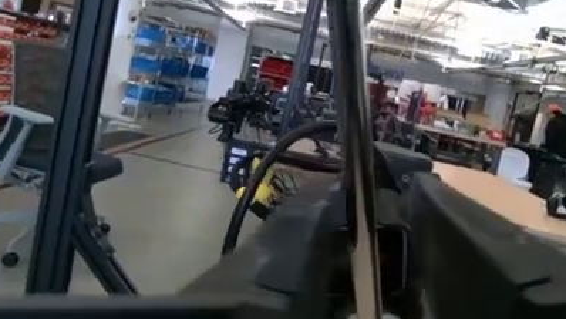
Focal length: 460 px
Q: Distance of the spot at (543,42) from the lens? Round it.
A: About 527 cm.
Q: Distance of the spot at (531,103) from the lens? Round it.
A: About 536 cm.
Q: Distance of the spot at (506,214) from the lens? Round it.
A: About 194 cm.
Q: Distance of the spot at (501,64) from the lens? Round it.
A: About 544 cm.
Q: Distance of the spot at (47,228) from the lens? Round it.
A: About 55 cm.
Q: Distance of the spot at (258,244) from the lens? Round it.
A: About 7 cm.
